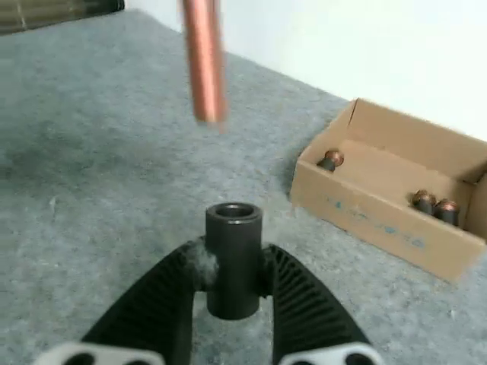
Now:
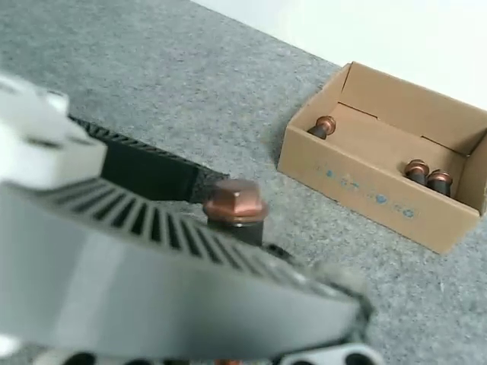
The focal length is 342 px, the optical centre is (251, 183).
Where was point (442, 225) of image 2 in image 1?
[450, 254]
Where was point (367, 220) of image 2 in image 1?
[377, 250]
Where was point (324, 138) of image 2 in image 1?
[333, 170]
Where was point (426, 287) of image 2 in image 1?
[437, 316]
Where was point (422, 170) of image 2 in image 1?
[429, 200]
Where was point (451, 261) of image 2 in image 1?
[462, 290]
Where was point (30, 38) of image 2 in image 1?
[57, 81]
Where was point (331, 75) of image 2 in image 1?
[338, 111]
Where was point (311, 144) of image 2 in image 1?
[320, 177]
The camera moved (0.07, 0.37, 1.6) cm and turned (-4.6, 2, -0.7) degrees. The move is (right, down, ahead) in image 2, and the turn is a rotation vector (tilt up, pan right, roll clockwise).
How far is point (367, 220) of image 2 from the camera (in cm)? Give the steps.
Same point in image 1: (377, 250)
Lens distortion: small
Without the rotation = (377, 250) rotated by (4.6, -2, 0.7) degrees = (362, 223)
Shift in x = 362 - 367 = -5 px, too small to triangulate
Estimated depth ~ 28.1 cm
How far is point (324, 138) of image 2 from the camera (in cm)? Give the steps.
Same point in image 1: (333, 170)
Lens distortion: small
Without the rotation = (333, 170) rotated by (4.6, -2, 0.7) degrees = (321, 143)
Shift in y = 143 - 138 = 5 px, too small to triangulate
Estimated depth ~ 32.8 cm
